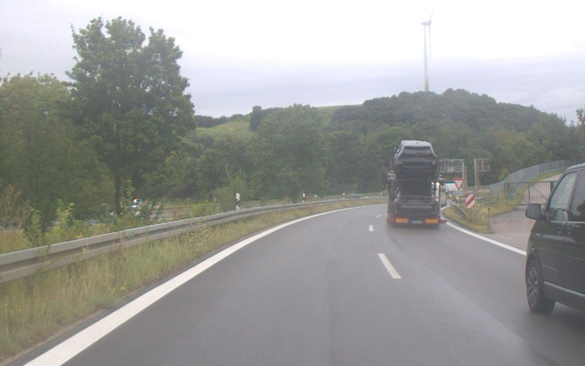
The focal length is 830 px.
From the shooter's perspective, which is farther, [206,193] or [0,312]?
[206,193]

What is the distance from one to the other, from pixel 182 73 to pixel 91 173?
4039cm

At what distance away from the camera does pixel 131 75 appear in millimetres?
36000

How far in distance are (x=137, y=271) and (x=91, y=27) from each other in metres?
27.3

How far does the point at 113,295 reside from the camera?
11.3 m

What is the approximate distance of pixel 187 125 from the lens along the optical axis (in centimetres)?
3943

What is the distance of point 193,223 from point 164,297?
9.22 metres

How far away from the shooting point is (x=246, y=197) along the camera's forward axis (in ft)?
107

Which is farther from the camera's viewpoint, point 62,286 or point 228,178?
point 228,178

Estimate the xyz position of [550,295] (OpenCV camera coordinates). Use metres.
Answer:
(3.24, 1.34, 10.38)

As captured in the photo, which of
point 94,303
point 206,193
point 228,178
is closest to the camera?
point 94,303

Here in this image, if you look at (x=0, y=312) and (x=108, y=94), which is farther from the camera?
(x=108, y=94)

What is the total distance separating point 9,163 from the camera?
64861mm

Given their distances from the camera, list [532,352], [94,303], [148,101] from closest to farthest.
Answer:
[532,352], [94,303], [148,101]

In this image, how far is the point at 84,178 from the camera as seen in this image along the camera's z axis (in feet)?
220

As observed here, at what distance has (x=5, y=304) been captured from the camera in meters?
9.03

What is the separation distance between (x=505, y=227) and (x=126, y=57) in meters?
18.5

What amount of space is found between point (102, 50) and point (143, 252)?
78.2 ft

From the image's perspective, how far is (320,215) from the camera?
171ft

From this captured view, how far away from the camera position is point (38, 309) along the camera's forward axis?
28.8 feet

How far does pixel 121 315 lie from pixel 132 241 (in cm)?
385

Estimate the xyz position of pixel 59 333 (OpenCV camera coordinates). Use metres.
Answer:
(-2.43, 1.49, 8.74)

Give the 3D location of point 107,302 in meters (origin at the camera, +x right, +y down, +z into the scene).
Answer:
(-2.36, 1.46, 10.68)
